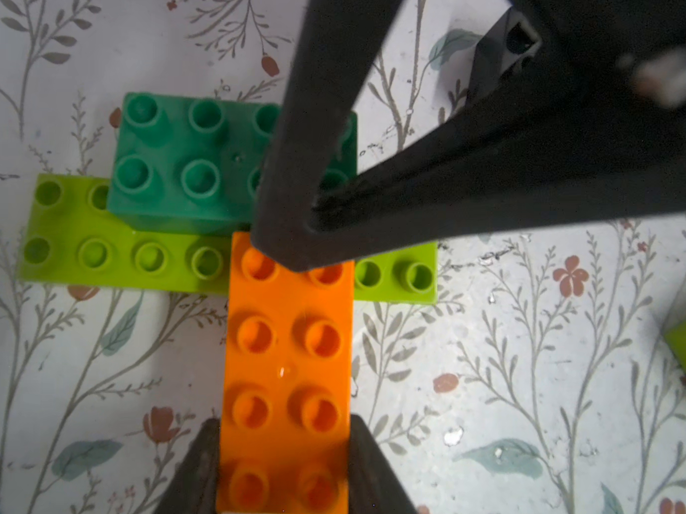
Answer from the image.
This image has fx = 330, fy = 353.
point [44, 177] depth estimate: 9.1 cm.
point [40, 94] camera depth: 10.0 cm.
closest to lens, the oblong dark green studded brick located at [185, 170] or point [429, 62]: The oblong dark green studded brick located at [185, 170].
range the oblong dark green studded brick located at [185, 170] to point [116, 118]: 5.3 cm.
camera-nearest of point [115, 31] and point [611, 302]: Point [115, 31].
